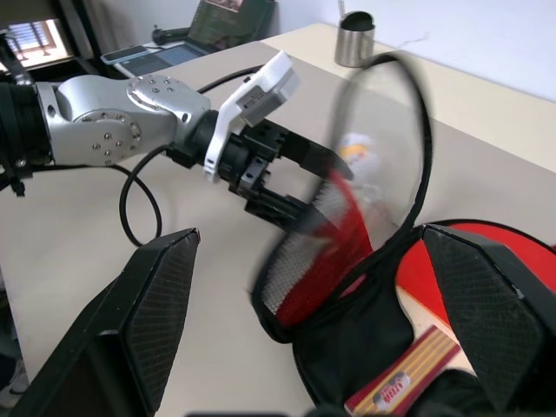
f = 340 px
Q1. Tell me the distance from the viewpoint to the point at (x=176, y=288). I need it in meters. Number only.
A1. 0.086

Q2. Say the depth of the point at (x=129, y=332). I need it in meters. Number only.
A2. 0.062

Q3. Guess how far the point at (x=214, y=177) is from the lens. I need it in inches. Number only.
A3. 11.6

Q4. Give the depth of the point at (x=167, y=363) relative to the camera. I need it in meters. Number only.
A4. 0.078

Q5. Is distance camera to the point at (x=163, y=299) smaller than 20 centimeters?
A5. yes

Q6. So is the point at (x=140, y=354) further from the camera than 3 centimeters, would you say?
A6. yes

